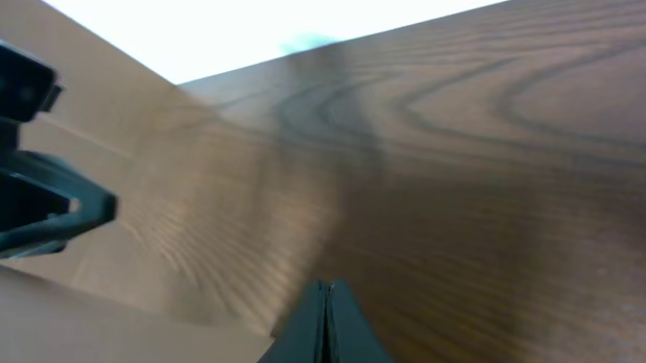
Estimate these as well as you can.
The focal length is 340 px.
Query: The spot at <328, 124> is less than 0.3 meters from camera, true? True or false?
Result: False
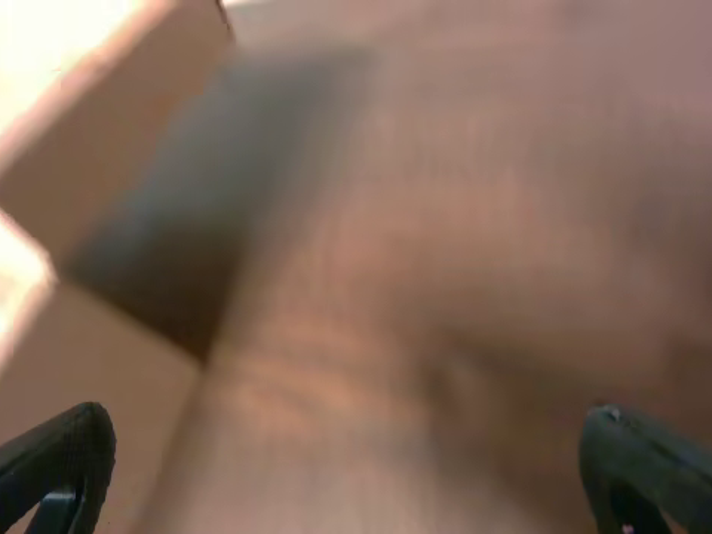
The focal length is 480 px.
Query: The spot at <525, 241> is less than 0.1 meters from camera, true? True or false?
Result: False
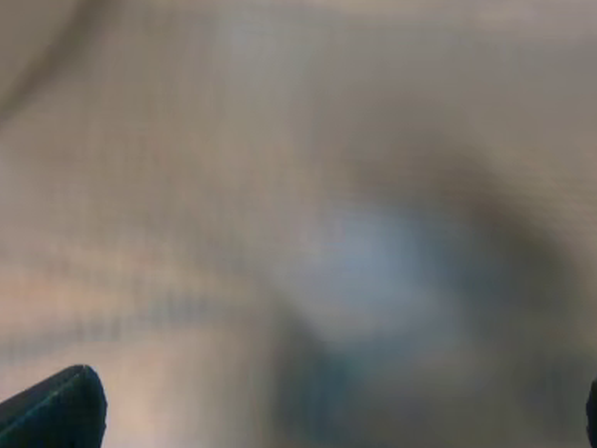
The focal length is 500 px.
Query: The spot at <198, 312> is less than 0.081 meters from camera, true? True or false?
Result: False
